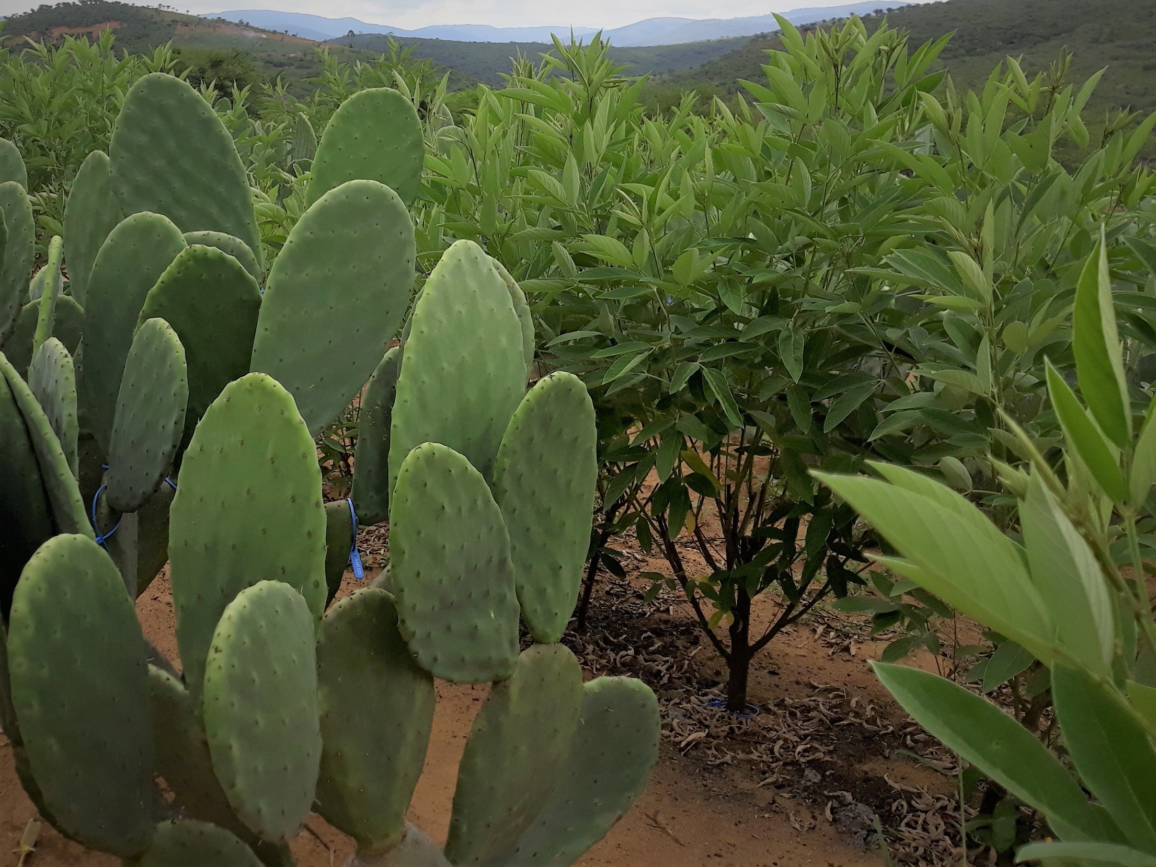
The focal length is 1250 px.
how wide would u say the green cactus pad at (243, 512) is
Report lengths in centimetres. About 15.2 centimetres.
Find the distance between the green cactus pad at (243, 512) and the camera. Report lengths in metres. About 1.249 metres.
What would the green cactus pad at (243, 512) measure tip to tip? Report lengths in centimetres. About 32.0 centimetres.
